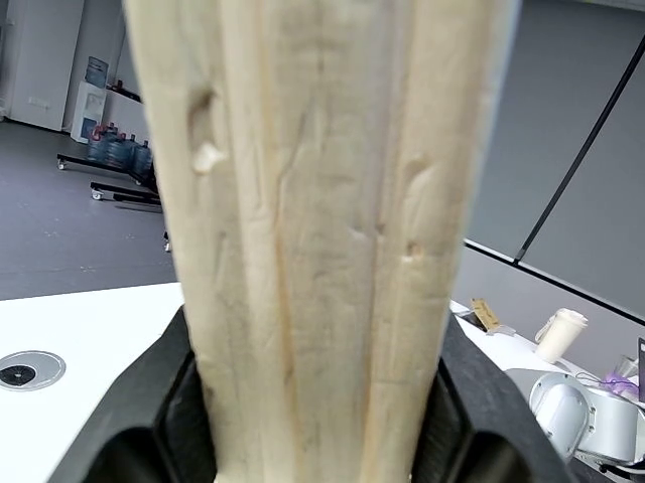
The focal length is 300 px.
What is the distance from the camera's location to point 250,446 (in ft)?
0.210

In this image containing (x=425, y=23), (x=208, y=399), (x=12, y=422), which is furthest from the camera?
(x=12, y=422)

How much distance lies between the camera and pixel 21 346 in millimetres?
327

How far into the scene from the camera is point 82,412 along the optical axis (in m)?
0.292

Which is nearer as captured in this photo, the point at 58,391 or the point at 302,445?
the point at 302,445

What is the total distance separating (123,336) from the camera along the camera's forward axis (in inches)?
15.81

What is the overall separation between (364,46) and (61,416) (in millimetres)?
385

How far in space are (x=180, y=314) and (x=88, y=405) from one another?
0.331m

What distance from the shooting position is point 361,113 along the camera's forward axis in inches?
1.63

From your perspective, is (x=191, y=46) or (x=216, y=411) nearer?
(x=191, y=46)

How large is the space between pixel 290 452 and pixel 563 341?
1248 mm

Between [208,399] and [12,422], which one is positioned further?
[12,422]

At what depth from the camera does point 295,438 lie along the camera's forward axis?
62 millimetres

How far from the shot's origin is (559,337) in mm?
1004

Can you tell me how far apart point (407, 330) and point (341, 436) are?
0.027 metres

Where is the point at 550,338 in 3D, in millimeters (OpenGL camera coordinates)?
(770, -253, -1032)

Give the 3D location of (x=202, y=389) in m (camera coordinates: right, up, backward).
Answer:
(-0.024, -0.025, -0.060)

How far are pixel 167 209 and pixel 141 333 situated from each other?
1.464ft

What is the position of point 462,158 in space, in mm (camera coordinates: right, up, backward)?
(20, 15, -44)

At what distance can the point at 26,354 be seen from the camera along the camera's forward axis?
32.1cm

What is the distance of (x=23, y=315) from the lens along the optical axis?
36.6 cm

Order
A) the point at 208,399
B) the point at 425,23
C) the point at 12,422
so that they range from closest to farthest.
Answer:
the point at 425,23
the point at 208,399
the point at 12,422
